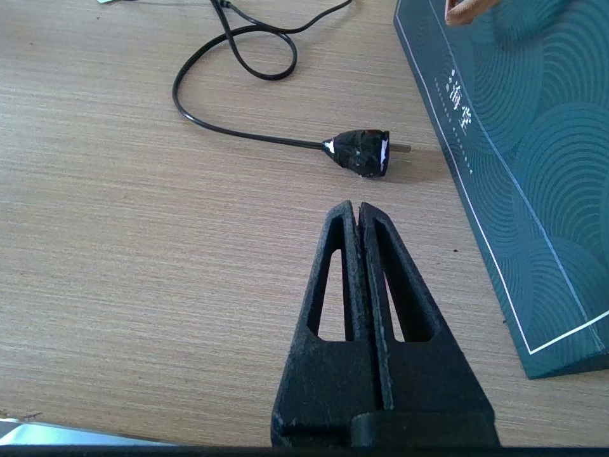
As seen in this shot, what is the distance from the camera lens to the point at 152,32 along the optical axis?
0.36 metres

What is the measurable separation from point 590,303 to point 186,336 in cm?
19.8

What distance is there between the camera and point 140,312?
0.770 ft

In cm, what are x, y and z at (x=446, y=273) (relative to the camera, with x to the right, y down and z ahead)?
(8.8, 2.8, 24.9)

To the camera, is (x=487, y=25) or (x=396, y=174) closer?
(x=487, y=25)

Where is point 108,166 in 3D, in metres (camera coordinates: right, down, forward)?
(-0.134, -0.042, 0.285)

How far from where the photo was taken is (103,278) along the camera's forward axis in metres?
0.24

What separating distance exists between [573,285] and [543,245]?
25mm

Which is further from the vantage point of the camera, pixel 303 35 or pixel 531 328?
pixel 303 35

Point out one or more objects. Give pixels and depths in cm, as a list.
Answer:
- black plug [362, 152]: 26.8 cm
- dark patterned box [580, 158]: 16.5 cm

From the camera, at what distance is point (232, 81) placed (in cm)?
33.0

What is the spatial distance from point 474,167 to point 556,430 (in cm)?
15.4

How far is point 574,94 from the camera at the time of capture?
0.538 feet

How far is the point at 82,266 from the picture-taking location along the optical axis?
249 millimetres

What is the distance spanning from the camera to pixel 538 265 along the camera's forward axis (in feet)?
0.65

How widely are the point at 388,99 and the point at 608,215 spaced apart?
0.662 ft

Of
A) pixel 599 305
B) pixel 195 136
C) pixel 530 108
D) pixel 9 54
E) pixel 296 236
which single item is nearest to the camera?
pixel 599 305

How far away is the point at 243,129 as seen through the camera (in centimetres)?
30.4
